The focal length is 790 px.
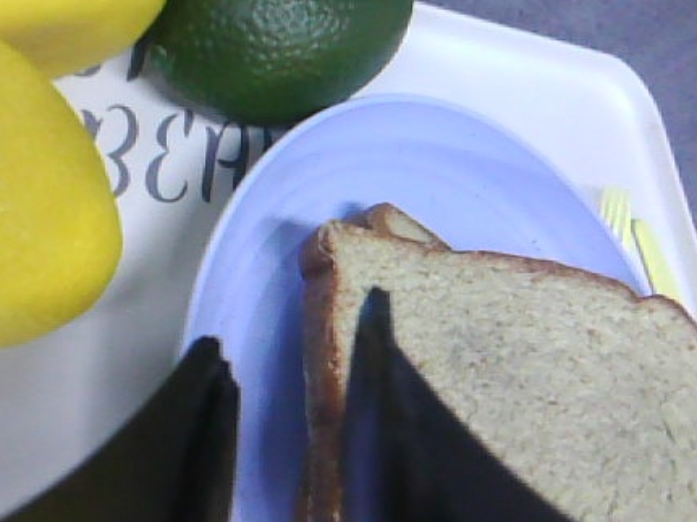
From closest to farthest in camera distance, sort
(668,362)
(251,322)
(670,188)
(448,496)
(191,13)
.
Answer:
(448,496), (191,13), (251,322), (668,362), (670,188)

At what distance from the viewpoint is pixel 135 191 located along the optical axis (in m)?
0.227

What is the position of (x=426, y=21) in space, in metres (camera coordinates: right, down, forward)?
(0.032, -0.100, 0.329)

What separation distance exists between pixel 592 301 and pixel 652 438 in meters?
0.042

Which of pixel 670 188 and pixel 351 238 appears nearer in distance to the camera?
pixel 351 238

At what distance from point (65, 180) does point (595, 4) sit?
37.4 centimetres

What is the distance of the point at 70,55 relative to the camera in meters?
0.191

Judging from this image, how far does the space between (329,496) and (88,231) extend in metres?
0.085

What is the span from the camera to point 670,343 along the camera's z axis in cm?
25.8

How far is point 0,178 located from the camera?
0.474 ft

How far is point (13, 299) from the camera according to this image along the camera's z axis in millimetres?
155

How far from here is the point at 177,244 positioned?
0.232m

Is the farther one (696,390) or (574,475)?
(696,390)

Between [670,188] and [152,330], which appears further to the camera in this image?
[670,188]

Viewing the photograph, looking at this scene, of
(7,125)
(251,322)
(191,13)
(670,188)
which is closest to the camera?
(7,125)

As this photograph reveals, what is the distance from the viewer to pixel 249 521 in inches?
8.63

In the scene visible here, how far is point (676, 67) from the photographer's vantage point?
492mm

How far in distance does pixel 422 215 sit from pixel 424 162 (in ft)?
0.065

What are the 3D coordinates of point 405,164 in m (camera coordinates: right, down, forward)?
(0.021, -0.035, 0.287)

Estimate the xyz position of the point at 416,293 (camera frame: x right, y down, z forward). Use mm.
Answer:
(19, 9, 223)

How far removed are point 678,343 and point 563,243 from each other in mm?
74

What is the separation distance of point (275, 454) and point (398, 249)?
68 mm

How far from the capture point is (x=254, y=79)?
0.221 meters
